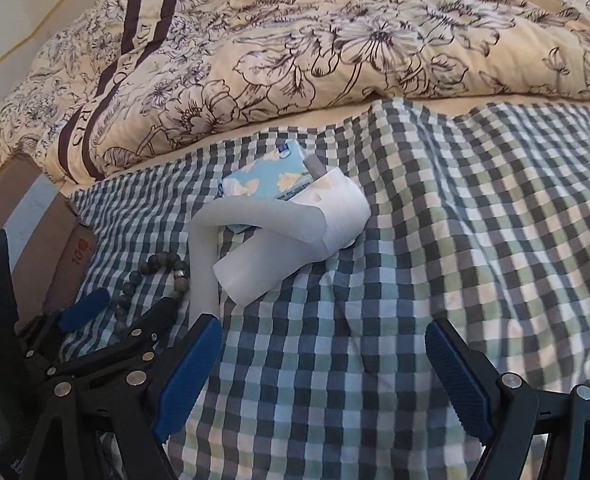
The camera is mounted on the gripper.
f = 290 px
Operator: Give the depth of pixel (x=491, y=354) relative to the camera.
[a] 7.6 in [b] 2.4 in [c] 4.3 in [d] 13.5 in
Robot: [c] 4.3 in
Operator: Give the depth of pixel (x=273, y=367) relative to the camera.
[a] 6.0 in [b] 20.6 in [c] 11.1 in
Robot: [a] 6.0 in
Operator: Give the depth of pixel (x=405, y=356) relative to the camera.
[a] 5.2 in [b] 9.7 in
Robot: [a] 5.2 in
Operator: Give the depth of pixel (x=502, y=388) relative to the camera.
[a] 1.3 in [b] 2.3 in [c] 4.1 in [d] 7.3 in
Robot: [b] 2.3 in
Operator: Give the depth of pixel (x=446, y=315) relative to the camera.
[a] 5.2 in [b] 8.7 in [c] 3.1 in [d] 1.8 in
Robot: [a] 5.2 in
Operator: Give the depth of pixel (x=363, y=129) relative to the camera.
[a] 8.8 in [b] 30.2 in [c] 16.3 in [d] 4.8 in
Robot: [a] 8.8 in
